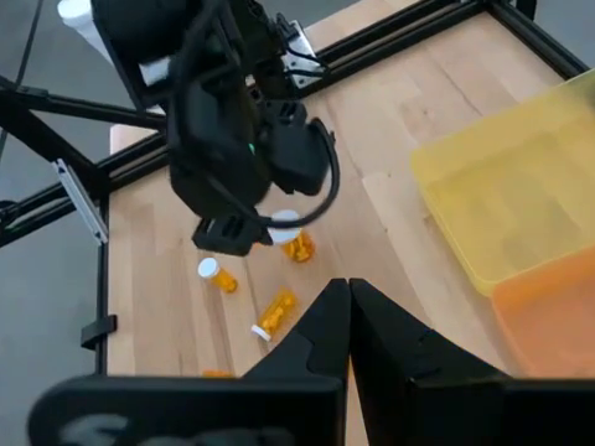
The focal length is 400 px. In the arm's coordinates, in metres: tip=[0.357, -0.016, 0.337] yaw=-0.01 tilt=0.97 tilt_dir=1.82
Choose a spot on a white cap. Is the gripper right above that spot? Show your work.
White cap: pixel (210, 266)
Going straight down, the gripper lands at: (443, 425)
Error right in the picture ~ -0.243 m
Error up in the picture ~ 0.177 m
Picture right, in the arm's axes = (cos(yaw), sin(yaw)) = (cos(-0.01), sin(-0.01)) = (1.000, -0.010)
Picture up, in the arm's axes = (-sin(yaw), cos(yaw)) = (0.010, 1.000)
Move = error right * picture right + error up * picture up = -0.243 * (1.000, -0.010) + 0.177 * (0.010, 1.000) = (-0.241, 0.179) m
New position = tip + move = (0.357, -0.016) + (-0.241, 0.179) = (0.116, 0.163) m
Length of the move = sqrt((-0.241)**2 + 0.179**2) = 0.300 m
Lined up (within 0.02 m)? 0.300 >= 0.02, so no
